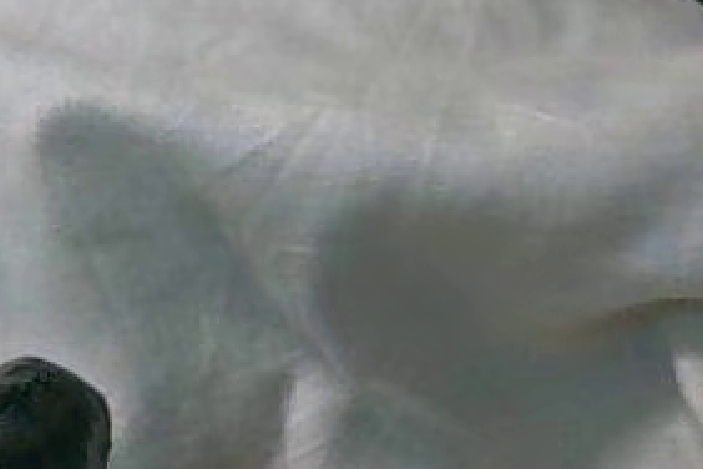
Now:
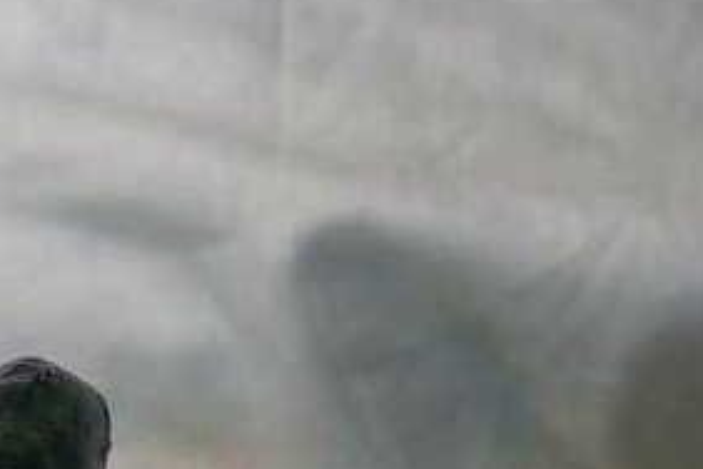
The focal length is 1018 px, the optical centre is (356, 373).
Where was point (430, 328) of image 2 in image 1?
[159, 205]
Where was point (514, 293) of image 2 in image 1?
[231, 176]
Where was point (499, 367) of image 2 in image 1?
[220, 242]
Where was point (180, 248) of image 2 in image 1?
out of view
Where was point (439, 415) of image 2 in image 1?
[170, 283]
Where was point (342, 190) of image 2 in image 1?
[90, 85]
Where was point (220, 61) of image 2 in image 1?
out of view
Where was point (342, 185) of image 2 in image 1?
[91, 80]
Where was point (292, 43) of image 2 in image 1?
out of view
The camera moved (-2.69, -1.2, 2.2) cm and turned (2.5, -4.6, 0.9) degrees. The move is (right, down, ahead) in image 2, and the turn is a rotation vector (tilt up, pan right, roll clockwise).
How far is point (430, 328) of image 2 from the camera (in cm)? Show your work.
Match in image 1: (159, 205)
Lens distortion: small
With the camera's turn undone = (159, 205) rotated by (-2.5, 4.6, -0.9) degrees = (241, 255)
Disparity in x = 241 - 430 = -189 px
Pixels from centre = 241 - 356 = -115 px
Depth = (focal length * move right - pixels from centre * move ahead) / disparity = (1018 * (-2.69) - (-115) * 2.2) / (-189) = (-2738.42 - (-253)) / (-189) = -2485.42 / (-189) = 13.2 cm
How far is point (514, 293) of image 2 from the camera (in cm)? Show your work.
Match in image 1: (231, 176)
Lens distortion: small
With the camera's turn undone = (231, 176) rotated by (-2.5, 4.6, -0.9) degrees = (311, 224)
Disparity in x = 311 - 514 = -203 px
Pixels from centre = 311 - 356 = -45 px
Depth = (focal length * move right - pixels from centre * move ahead) / disparity = (1018 * (-2.69) - (-45) * 2.2) / (-203) = (-2738.42 - (-99)) / (-203) = -2639.42 / (-203) = 13.0 cm
